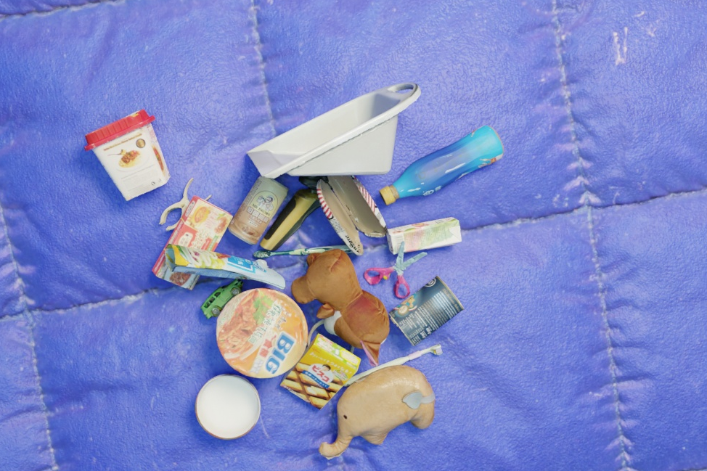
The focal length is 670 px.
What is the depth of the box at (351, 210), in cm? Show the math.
Edges: (318, 181), (363, 252)
Actual size ≈ 14.2 cm
Size in the image = √((363 - 318)² + (252 - 181)²) = 84 px
Depth = focal length × actual size / size in the image = 670 × 14.2 / 84 = 113.3 cm
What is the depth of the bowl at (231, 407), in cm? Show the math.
Edges: (194, 406), (260, 406)
Actual size ≈ 11.6 cm
Size in the image = 260 - 194 = 66 px
Depth = focal length × actual size / size in the image = 670 × 11.6 / 66 = 117.8 cm
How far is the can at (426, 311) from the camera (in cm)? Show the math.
Edges: (400, 330), (452, 291)
Actual size ≈ 11.3 cm
Size in the image = √((452 - 400)² + (330 - 291)²) = 65 px
Depth = focal length × actual size / size in the image = 670 × 11.3 / 65 = 116.5 cm
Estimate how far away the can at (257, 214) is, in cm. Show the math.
Edges: (276, 180), (239, 239)
Actual size ≈ 11.9 cm
Size in the image = √((276 - 239)² + (239 - 180)²) = 70 px
Depth = focal length × actual size / size in the image = 670 × 11.9 / 70 = 113.9 cm
